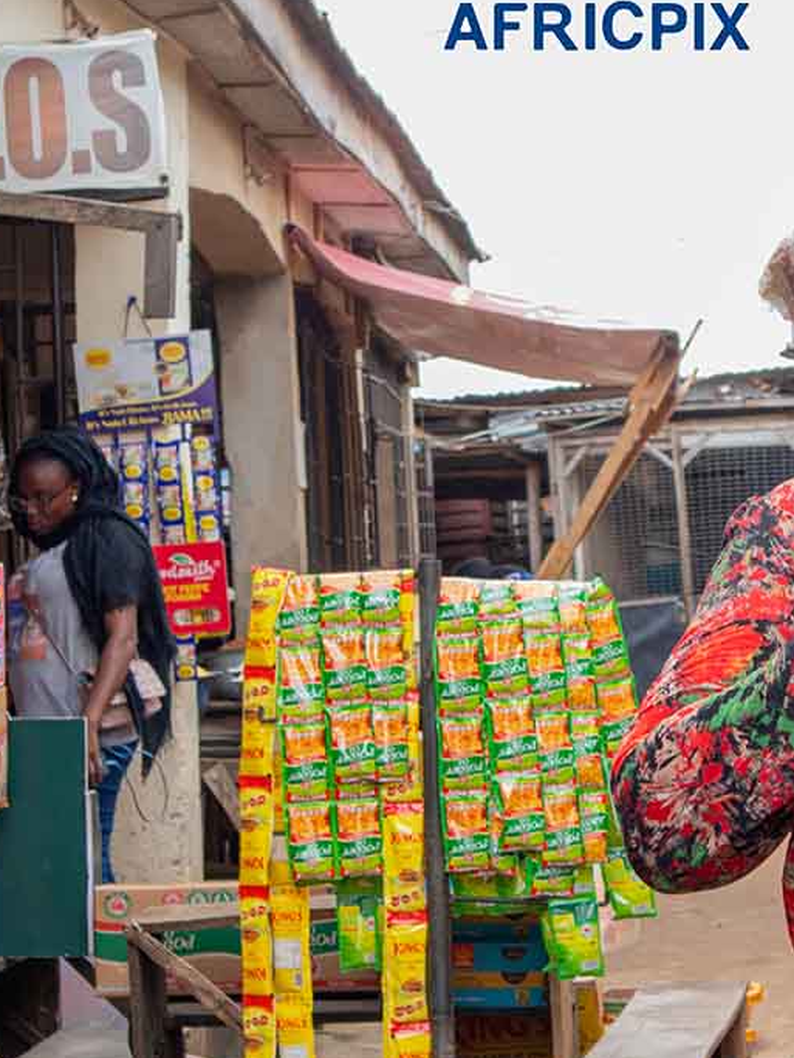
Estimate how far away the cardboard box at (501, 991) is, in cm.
540.6
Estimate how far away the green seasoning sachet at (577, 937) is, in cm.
510.5
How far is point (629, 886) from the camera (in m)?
5.312
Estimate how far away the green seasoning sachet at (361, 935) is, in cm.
493.4
